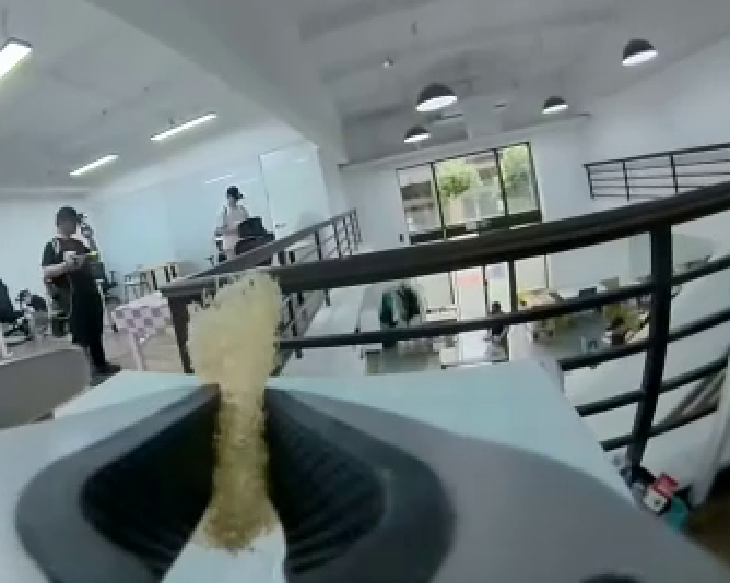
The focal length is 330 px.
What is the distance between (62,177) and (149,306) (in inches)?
191.06

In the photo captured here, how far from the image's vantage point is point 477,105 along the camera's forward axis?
19.125 feet

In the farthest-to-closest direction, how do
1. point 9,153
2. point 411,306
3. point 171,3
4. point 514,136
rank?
point 411,306 → point 514,136 → point 9,153 → point 171,3

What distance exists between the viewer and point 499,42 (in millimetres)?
4697

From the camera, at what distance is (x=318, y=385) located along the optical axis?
807 mm

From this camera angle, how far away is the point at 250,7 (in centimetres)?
179.3

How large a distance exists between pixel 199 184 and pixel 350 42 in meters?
3.313

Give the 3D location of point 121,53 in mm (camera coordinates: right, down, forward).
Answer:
(-2537, -2648, 2342)

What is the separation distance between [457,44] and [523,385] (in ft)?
18.656

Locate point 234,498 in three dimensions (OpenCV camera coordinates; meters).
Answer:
(-0.040, 0.075, 0.103)

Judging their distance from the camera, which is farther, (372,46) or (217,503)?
(372,46)

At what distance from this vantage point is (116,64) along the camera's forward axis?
247.4cm

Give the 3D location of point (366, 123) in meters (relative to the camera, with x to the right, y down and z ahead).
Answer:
(0.166, -3.153, 5.886)

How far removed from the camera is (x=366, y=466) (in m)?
0.074

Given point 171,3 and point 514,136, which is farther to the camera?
point 514,136

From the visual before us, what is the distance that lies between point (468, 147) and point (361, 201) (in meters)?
2.281

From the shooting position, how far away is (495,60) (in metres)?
5.262

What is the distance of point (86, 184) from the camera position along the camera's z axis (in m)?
4.442

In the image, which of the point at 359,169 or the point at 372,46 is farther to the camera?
the point at 359,169

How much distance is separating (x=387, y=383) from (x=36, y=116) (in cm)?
528.6

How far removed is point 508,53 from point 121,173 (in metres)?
7.425

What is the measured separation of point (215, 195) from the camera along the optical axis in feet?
15.946

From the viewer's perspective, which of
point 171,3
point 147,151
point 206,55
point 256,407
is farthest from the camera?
point 147,151
